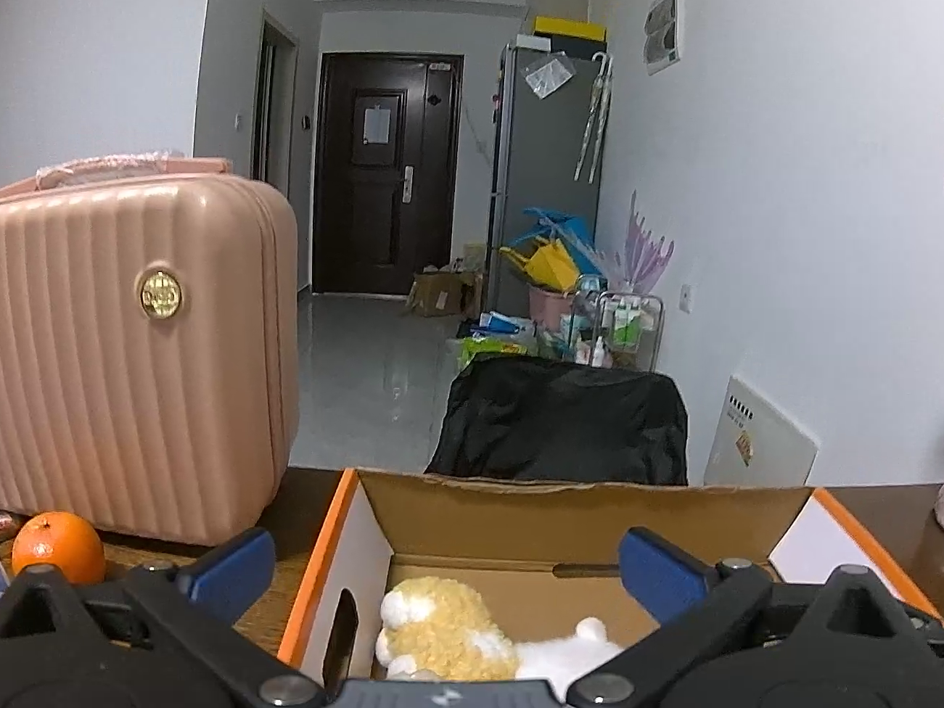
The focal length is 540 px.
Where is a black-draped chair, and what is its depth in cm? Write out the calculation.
Location: (561, 421)
Edge pixels: (444, 415), (687, 426)
Apparent size = √((687 - 444)² + (426 - 415)²) = 243 px
True size ≈ 50.1 cm
Distance from the camera = focal length × true size / apparent size = 540 × 50.1 / 243 = 111.3 cm
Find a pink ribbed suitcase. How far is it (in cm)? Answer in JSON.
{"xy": [104, 356], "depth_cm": 26.4}
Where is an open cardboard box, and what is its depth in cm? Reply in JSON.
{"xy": [510, 508], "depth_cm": 32.6}
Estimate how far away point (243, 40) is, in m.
2.352
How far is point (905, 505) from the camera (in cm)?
41.9
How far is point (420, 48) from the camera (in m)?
3.764
